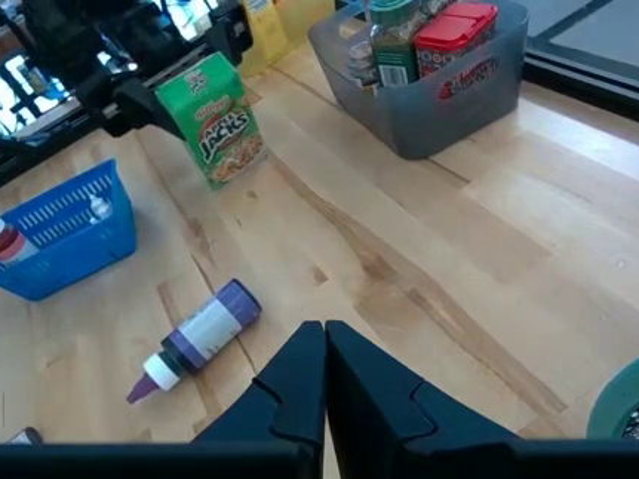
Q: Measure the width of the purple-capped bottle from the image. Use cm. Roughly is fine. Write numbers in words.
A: three centimetres
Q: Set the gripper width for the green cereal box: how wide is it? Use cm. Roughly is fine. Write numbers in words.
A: seven centimetres
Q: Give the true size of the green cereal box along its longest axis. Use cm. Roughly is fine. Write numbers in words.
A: twelve centimetres
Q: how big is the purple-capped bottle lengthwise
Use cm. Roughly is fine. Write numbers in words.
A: twelve centimetres
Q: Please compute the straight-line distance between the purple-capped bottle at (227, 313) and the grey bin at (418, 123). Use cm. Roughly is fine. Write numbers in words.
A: twenty-three centimetres
